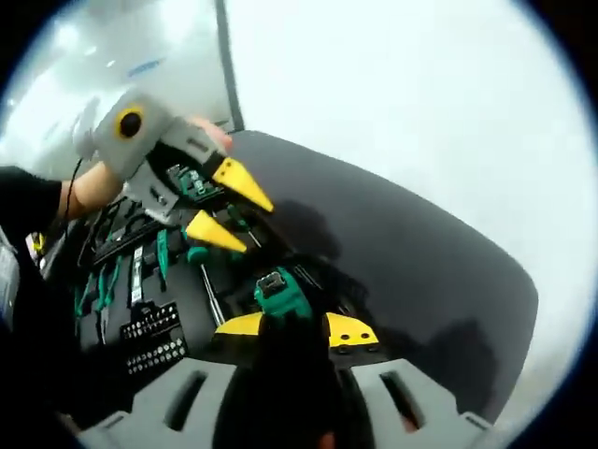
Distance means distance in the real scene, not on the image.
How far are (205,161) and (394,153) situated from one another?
1.019 feet

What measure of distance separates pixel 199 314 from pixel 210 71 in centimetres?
110.5

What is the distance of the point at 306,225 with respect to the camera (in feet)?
0.808

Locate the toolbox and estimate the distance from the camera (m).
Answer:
(192,297), 0.157 m

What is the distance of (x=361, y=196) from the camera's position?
11.58 inches

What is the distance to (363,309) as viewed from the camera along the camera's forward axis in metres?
0.149

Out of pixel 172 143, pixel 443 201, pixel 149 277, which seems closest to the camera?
pixel 172 143

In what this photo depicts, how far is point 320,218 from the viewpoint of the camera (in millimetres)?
256

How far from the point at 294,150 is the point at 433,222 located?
1.338 ft

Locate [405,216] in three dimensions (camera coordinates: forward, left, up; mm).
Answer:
(245, -152, 10)

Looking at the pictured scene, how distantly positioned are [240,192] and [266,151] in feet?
1.414

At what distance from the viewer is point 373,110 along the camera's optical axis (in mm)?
302

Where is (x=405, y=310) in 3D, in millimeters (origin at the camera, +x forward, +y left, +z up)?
(141, -95, -75)

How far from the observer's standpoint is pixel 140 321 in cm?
13.2

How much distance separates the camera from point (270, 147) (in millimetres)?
565

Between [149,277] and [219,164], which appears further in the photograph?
[149,277]

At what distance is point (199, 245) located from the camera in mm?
210

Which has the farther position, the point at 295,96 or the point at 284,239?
the point at 295,96
